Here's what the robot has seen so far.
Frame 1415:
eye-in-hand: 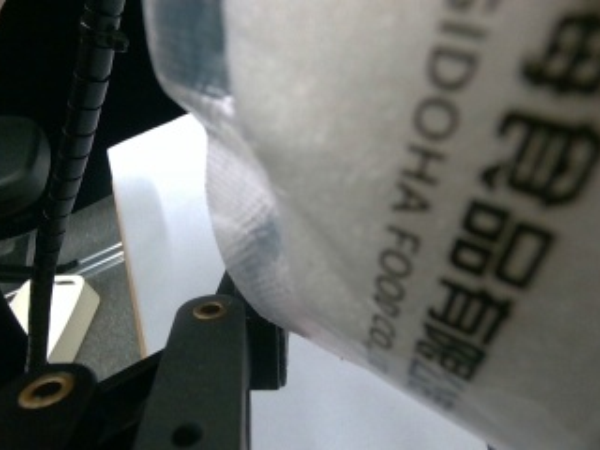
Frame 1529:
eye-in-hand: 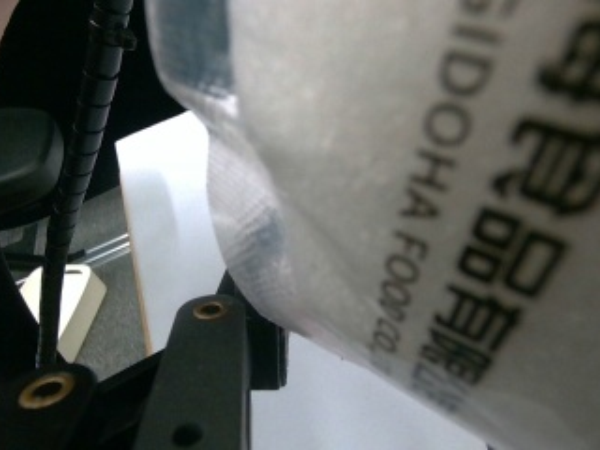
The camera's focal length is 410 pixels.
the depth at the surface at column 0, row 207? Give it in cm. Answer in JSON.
{"estimate_cm": 21.8}
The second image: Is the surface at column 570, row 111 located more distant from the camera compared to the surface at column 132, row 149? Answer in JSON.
{"estimate": false}
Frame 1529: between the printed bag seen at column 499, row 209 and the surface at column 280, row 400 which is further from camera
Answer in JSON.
{"estimate": "surface at column 280, row 400"}
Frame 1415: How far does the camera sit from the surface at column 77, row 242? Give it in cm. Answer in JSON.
{"estimate_cm": 134.3}
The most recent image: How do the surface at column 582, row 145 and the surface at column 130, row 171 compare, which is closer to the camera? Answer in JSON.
{"estimate": "surface at column 582, row 145"}
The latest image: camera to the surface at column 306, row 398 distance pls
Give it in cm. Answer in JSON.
{"estimate_cm": 19.5}
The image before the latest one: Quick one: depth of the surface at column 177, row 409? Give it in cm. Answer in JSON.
{"estimate_cm": 6.1}
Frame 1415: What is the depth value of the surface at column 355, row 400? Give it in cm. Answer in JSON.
{"estimate_cm": 18.9}
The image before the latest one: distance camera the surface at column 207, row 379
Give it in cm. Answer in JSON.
{"estimate_cm": 6.7}
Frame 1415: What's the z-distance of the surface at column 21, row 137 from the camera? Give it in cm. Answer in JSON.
{"estimate_cm": 24.0}
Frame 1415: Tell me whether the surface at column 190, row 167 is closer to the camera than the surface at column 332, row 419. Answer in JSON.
{"estimate": false}
